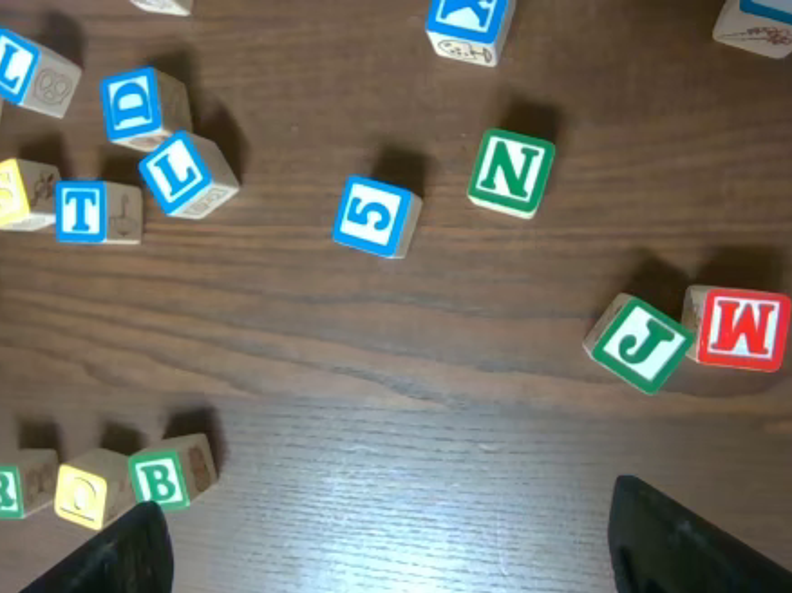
1. Is the fingertip distance to the yellow-faced wooden cube @ (x=13, y=187) shorter than 0.6 m?
(1) No
(2) Yes
(2)
